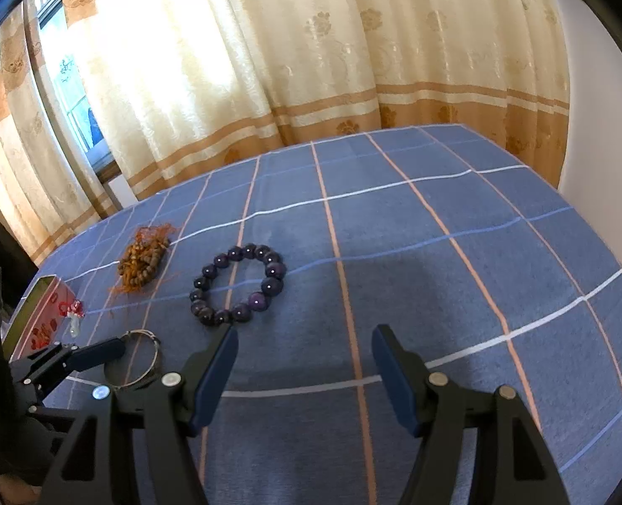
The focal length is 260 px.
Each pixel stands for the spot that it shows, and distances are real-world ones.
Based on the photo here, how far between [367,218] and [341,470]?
19.3cm

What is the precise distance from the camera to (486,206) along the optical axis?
19.9 cm

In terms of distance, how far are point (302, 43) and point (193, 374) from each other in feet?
2.49

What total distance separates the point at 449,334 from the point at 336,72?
704mm

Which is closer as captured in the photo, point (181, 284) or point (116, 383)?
point (116, 383)

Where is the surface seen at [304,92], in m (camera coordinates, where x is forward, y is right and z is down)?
(0.622, -0.014, -0.451)

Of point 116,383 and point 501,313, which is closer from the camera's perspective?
point 501,313

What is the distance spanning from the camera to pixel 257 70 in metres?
0.57

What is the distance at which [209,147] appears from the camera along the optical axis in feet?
2.24

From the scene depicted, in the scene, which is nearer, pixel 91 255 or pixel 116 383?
pixel 116 383

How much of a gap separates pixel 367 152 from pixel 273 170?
13.5cm

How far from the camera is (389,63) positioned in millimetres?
600

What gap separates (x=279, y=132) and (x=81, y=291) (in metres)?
0.65

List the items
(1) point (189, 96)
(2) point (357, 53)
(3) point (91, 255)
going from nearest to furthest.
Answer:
1. (3) point (91, 255)
2. (2) point (357, 53)
3. (1) point (189, 96)

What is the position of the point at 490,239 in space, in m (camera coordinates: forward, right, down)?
(0.169, 0.144, -0.012)

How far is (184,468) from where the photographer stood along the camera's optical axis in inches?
1.43

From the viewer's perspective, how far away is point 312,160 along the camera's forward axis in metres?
0.35

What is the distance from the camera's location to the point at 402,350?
87mm

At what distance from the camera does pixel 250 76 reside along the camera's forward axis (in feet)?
1.84

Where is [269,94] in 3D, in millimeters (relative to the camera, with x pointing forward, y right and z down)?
(630, -112, -455)

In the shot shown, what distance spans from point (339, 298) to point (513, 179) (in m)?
0.25

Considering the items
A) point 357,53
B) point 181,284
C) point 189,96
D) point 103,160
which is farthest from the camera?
point 103,160

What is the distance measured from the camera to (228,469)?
9.5cm
